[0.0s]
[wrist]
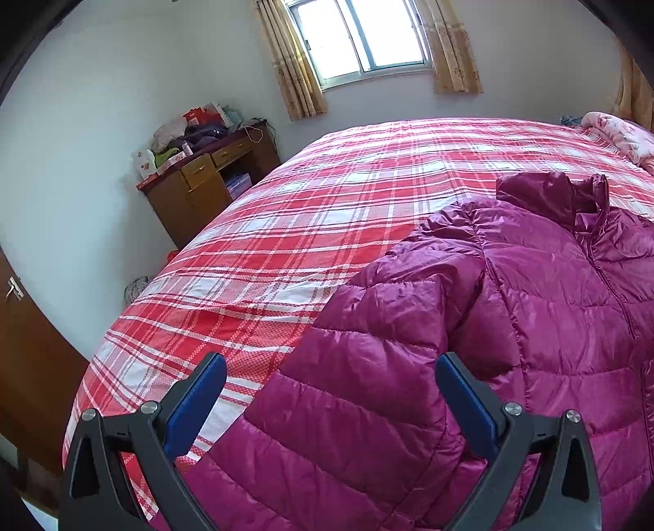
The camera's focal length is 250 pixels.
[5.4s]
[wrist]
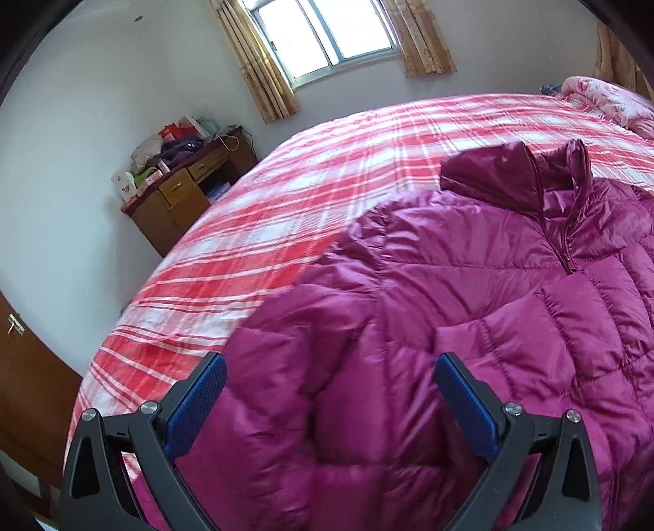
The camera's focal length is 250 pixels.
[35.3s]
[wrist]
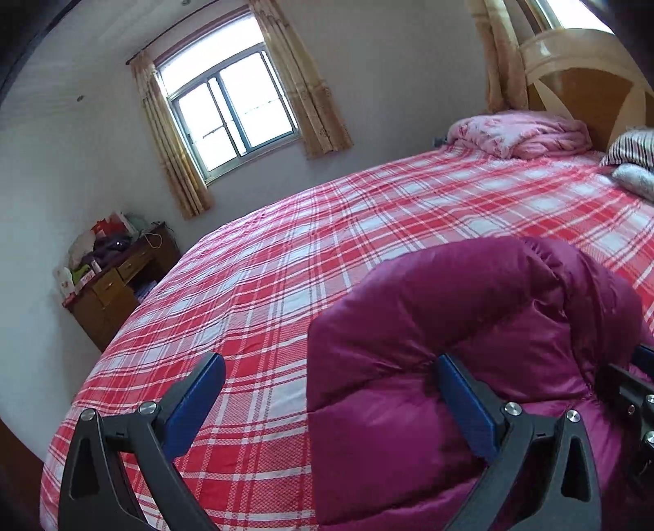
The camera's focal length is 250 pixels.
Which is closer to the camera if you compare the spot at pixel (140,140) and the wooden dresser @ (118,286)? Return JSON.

{"result": "wooden dresser @ (118,286)"}

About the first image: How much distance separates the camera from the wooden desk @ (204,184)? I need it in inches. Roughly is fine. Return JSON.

{"result_in": 59}

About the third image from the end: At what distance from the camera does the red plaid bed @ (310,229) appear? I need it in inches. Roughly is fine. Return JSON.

{"result_in": 15}

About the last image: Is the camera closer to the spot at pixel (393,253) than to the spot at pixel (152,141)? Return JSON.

{"result": true}

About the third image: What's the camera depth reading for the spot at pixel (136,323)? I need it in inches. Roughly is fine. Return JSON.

{"result_in": 23}

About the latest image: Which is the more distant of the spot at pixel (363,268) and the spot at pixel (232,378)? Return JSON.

{"result": "spot at pixel (363,268)"}

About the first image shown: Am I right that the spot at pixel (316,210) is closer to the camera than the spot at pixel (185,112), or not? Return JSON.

{"result": true}

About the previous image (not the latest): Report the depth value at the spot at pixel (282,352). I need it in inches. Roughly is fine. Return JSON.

{"result_in": 5}

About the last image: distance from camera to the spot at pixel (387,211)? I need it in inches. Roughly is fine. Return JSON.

{"result_in": 22}

